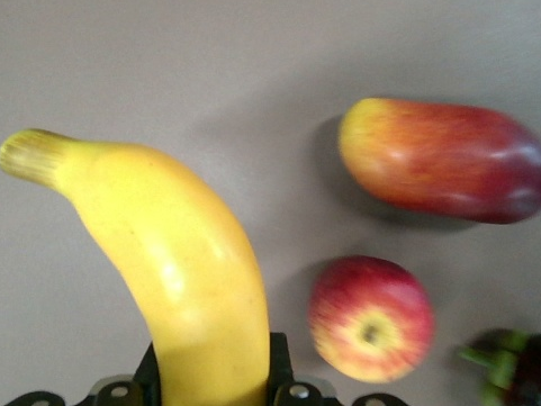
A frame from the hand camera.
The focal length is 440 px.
A straight line from the spot at 73,247 to the banana @ 188,270 would be 23 centimeters long.
Of the spot at 54,70 and the banana @ 188,270, nearest the camera position is the banana @ 188,270.
The distance between the lens and the spot at 400,294 is 24 centimeters.
The range from the camera to the spot at 89,149 is 13 centimeters.
Taking depth into account, the spot at 54,70 and the spot at 400,294 are 27 centimeters apart.
The range from the camera to the spot at 73,247 is 31 centimeters.
Along the optical axis, the spot at 71,394 is offset behind the spot at 159,217 by 21 centimeters.
Along the camera's viewing axis, the spot at 520,259 is 29 centimeters out.
